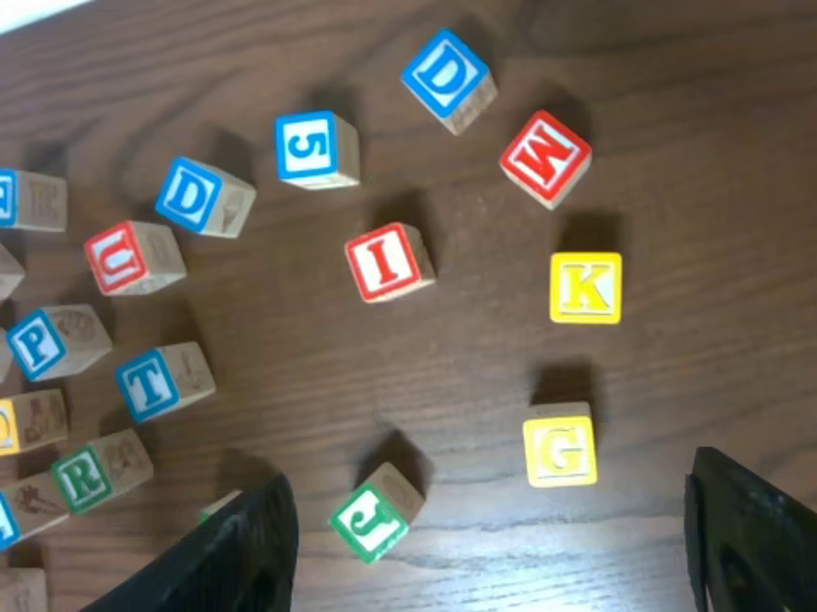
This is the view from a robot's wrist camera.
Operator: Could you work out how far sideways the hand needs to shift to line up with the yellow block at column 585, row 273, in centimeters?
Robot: Right 4.7 cm
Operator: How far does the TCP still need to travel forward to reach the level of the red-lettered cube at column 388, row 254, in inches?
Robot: 6.7 in
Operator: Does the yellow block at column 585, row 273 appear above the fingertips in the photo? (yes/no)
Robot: Yes
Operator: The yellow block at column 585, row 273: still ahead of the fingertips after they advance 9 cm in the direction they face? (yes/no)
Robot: Yes
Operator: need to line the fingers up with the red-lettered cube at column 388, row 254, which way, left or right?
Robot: Left
